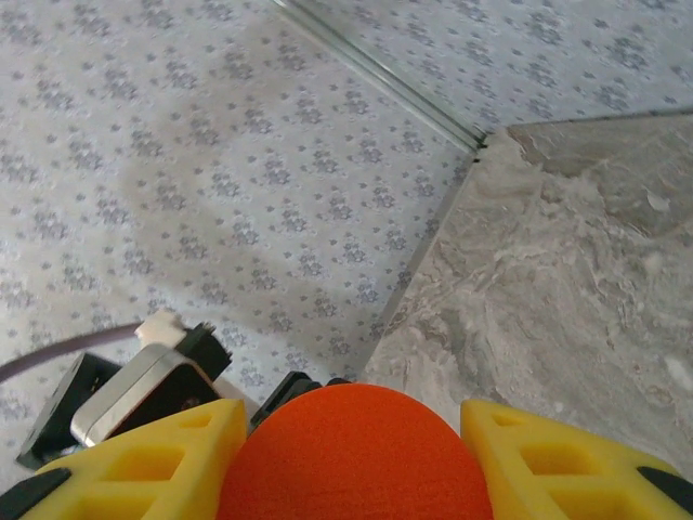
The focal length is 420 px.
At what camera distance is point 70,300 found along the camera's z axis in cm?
65.1

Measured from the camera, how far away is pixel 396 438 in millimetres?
76

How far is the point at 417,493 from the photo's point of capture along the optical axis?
0.233ft

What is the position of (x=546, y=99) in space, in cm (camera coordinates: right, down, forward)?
(27.3, -22.2, 57.8)

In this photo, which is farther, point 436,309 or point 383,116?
point 383,116

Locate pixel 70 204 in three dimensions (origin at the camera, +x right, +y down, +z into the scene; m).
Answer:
(-0.413, -0.084, 0.625)

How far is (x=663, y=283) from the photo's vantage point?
398 millimetres

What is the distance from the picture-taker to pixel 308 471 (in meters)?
0.07

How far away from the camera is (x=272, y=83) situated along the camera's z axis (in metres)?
0.68

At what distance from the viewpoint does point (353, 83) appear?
726mm

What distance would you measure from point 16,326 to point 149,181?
0.30 metres

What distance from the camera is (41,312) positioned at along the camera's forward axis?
2.101ft

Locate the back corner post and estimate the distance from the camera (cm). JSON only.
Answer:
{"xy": [379, 70], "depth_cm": 72.0}

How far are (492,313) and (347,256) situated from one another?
0.31m

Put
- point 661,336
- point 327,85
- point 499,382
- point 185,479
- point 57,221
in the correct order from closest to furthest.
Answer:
point 185,479
point 661,336
point 499,382
point 57,221
point 327,85

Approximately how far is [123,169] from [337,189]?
0.34m

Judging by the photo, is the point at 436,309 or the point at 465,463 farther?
the point at 436,309
